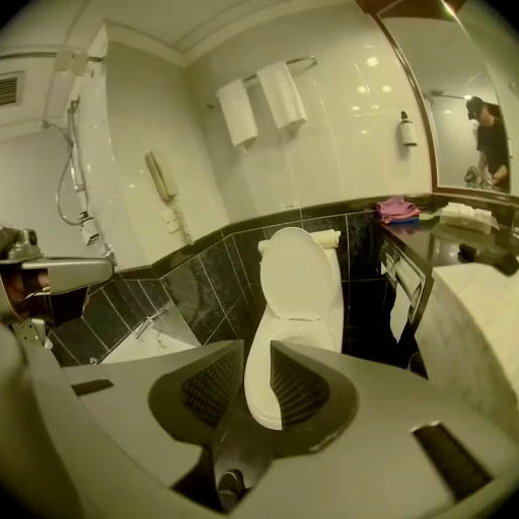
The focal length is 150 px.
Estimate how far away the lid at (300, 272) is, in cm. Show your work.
Real size ≈ 34.3 cm
Opposite edges: (260, 280), (330, 268)
Size in pixels = √((330 − 260)² + (280 − 268)²) = 71 px
Depth = focal length × real size / size in pixels = 150 × 34.3 / 71 = 72.5 cm
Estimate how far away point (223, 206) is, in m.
0.93
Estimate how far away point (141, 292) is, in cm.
69.6
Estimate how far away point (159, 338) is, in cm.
89.5
